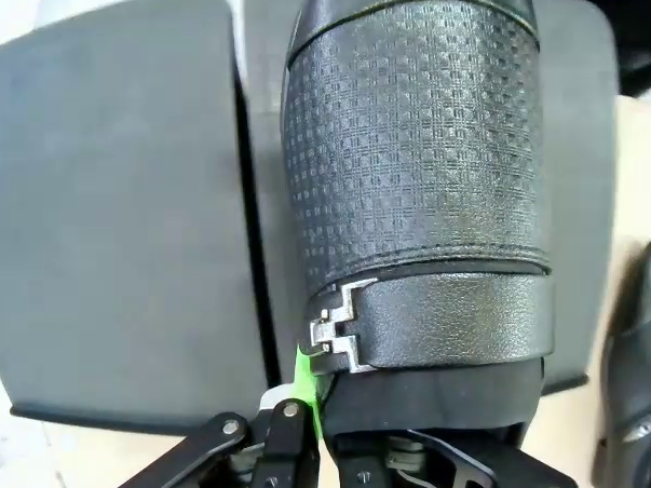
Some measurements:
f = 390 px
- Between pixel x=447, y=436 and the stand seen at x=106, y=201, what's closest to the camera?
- pixel x=447, y=436
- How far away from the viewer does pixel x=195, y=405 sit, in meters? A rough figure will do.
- 0.21 m
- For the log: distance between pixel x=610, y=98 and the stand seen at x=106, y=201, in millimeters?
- 288 mm
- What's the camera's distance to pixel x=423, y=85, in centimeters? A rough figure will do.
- 9 cm
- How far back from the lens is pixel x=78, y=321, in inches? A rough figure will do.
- 8 in
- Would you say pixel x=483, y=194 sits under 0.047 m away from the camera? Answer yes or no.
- no
